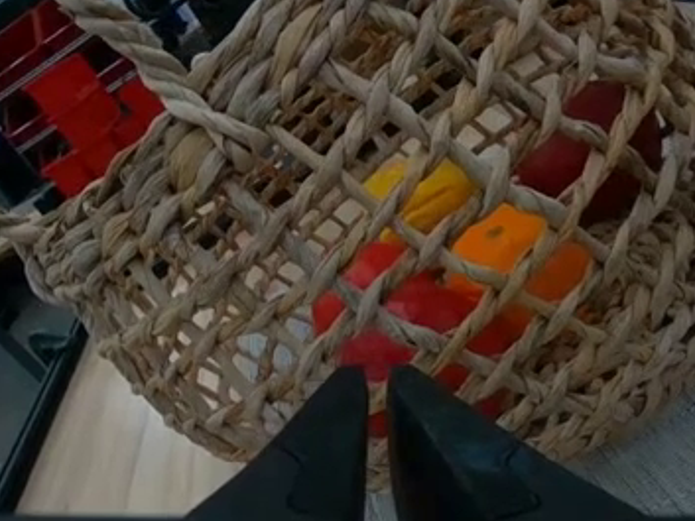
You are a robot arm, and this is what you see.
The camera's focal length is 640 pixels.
Euclidean the surface at (414, 301)–the surface at (359, 246) = 3 centimetres
range the surface at (193, 83) to the surface at (422, 168) = 7 centimetres
line length the surface at (207, 134) to the surface at (536, 152) = 10 centimetres
viewer distance to the surface at (536, 152) = 20 centimetres
viewer distance to the surface at (312, 50) = 19 centimetres
camera range to the surface at (193, 83) = 19 centimetres
the surface at (414, 301) distance to camera = 20 centimetres
